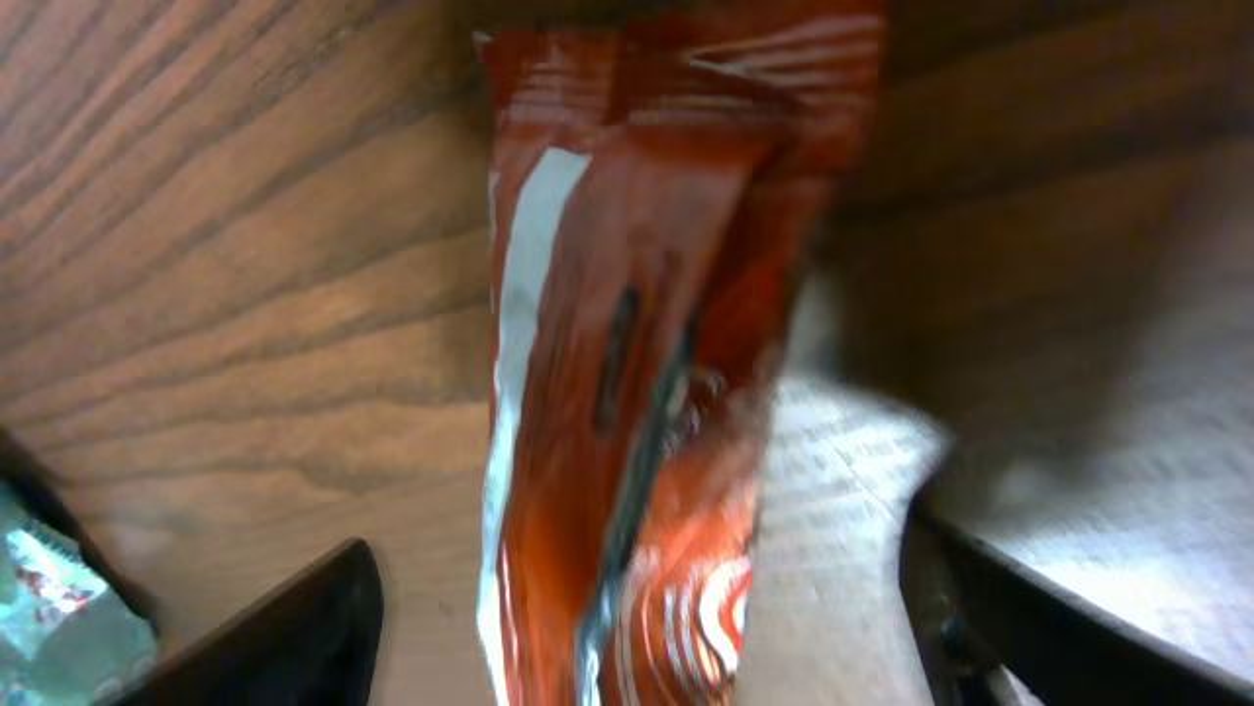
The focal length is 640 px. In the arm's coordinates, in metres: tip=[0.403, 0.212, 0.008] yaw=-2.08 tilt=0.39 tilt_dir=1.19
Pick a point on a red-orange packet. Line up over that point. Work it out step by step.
Red-orange packet: pixel (680, 120)
Spot straight below the gripper: (619, 584)
Gap right in the picture ≈ 0.002 m
Gap up in the picture ≈ 0.064 m
Picture right, in the arm's axes = (cos(yaw), sin(yaw)) = (cos(-2.08), sin(-2.08)) = (-0.487, -0.873)
Picture up, in the arm's axes = (-sin(yaw), cos(yaw)) = (0.873, -0.487)
Move = gap right * picture right + gap up * picture up = 0.002 * (-0.487, -0.873) + 0.064 * (0.873, -0.487) = (0.055, -0.033) m
Target = tip + move = (0.403, 0.212) + (0.055, -0.033) = (0.458, 0.179) m
Distance to move = sqrt(0.055^2 + (-0.033)^2) = 0.064 m
Already lined up (within 0.02 m)? 0.064 >= 0.02, so no
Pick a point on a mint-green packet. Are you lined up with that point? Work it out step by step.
Mint-green packet: pixel (75, 640)
Spot straight below the gripper: (619, 584)
Gap right in the picture ≈ -0.207 m
Gap up in the picture ≈ -0.117 m
Picture right, in the arm's axes = (cos(yaw), sin(yaw)) = (cos(-2.08), sin(-2.08)) = (-0.487, -0.873)
Picture up, in the arm's axes = (-sin(yaw), cos(yaw)) = (0.873, -0.487)
Move = gap right * picture right + gap up * picture up = -0.207 * (-0.487, -0.873) + (-0.117) * (0.873, -0.487) = (-0.001, 0.238) m
Target = tip + move = (0.403, 0.212) + (-0.001, 0.238) = (0.402, 0.450) m
Distance to move = sqrt((-0.001)^2 + 0.238^2) = 0.238 m
Lined up (within 0.02 m)? 0.238 >= 0.02, so no
